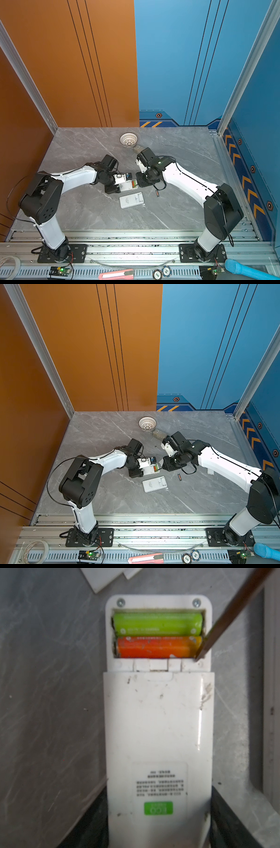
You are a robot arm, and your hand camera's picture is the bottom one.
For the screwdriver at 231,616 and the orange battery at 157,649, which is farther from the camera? the orange battery
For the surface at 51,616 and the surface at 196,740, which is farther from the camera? the surface at 51,616
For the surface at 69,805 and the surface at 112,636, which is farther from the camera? the surface at 69,805
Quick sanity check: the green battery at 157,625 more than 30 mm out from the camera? yes
